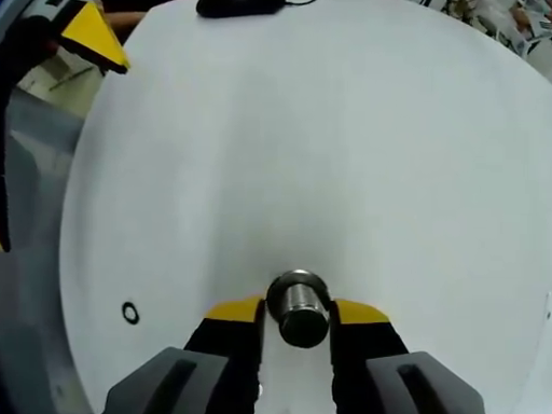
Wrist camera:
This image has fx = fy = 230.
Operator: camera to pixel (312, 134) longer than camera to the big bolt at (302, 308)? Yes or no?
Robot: yes
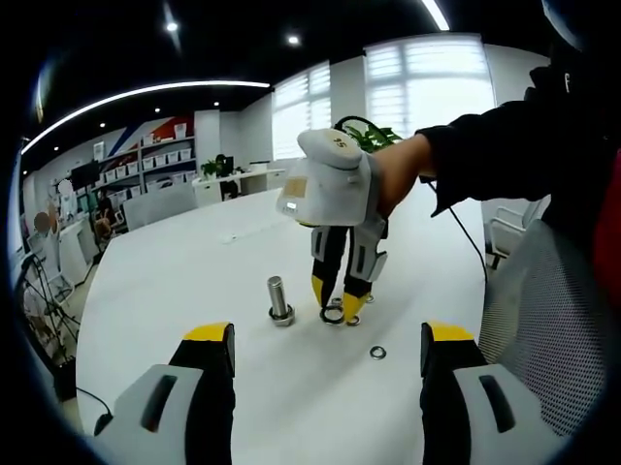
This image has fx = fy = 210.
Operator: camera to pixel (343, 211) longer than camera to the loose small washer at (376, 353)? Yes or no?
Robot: no
